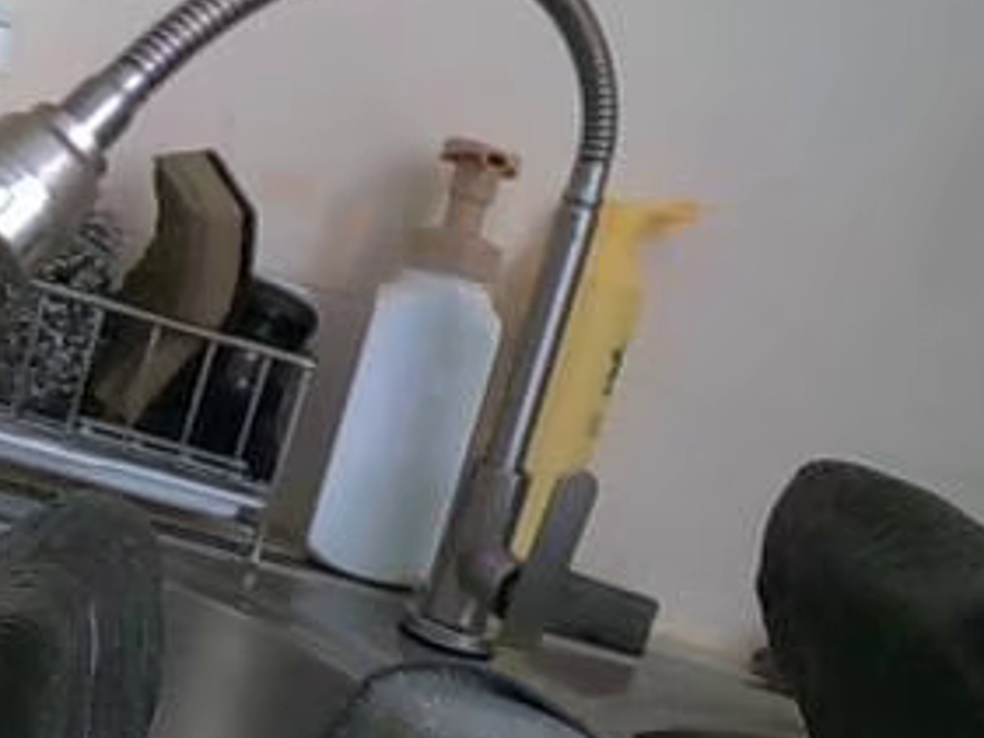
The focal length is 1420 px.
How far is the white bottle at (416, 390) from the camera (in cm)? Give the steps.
Real size ≈ 18.8 cm
Edges: (363, 574), (488, 148)
Size in the image = √((488 − 363)² + (574 − 148)²) = 444 px
Distance from the camera = focal length × real size ÷ size in the image = 1420 × 18.8 ÷ 444 = 60.1 cm
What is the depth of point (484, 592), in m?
0.539
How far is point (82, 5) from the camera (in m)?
0.615
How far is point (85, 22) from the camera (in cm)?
61.6
